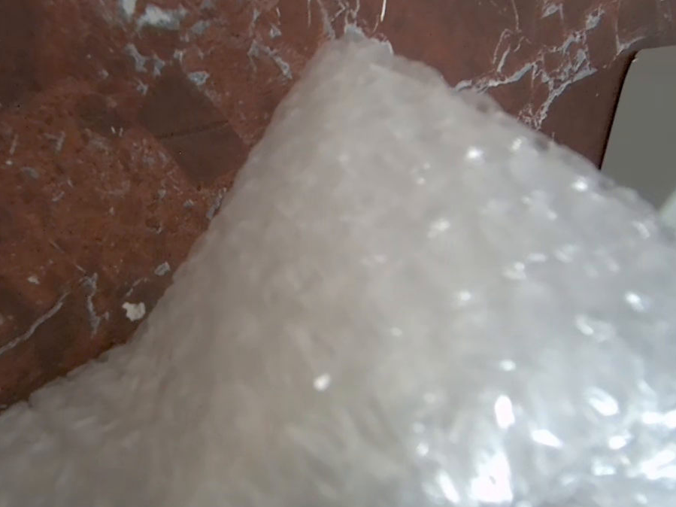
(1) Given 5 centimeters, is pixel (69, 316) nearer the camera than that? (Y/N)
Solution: N
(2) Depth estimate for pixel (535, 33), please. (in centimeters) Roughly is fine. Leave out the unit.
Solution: 24
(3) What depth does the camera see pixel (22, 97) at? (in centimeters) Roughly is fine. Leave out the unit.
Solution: 10
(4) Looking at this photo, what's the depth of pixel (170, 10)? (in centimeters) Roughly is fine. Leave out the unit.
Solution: 12
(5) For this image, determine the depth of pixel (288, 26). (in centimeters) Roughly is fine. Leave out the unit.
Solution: 15
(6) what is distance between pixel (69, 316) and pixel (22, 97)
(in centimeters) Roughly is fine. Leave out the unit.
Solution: 5
